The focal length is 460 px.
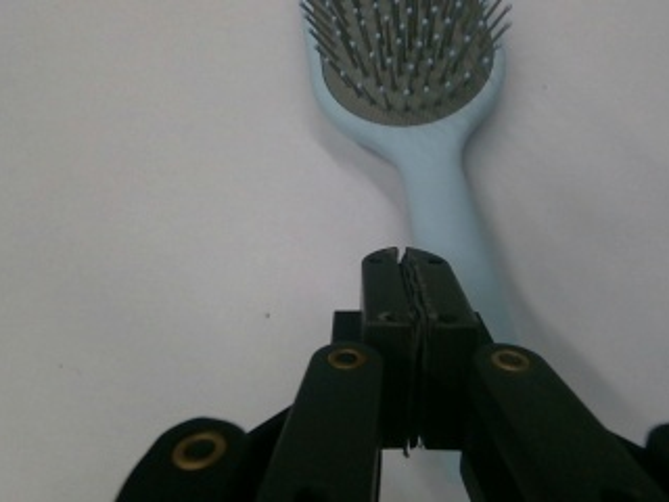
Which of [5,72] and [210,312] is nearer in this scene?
[210,312]

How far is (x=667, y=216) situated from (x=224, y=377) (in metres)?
0.161

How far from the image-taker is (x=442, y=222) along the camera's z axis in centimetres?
13.5

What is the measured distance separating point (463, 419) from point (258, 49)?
17.8 centimetres

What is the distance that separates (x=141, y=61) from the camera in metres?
0.204

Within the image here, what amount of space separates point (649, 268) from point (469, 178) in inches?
2.63

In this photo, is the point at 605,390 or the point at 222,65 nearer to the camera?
the point at 605,390

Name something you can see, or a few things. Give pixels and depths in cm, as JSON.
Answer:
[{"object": "hairbrush", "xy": [404, 63], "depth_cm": 14.8}]

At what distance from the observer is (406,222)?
0.164 m

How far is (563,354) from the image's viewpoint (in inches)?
5.57

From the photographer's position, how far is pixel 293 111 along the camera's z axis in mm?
185

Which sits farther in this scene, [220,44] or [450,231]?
[220,44]

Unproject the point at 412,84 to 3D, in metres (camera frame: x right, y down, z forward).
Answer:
(0.026, -0.056, 0.151)

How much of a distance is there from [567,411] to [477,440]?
0.044 feet

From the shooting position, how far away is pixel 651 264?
0.146 m

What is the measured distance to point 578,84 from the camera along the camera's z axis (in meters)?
0.169

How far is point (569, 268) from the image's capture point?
15.0cm

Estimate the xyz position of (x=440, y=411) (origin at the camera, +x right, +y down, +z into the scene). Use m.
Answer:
(0.017, 0.026, 0.074)
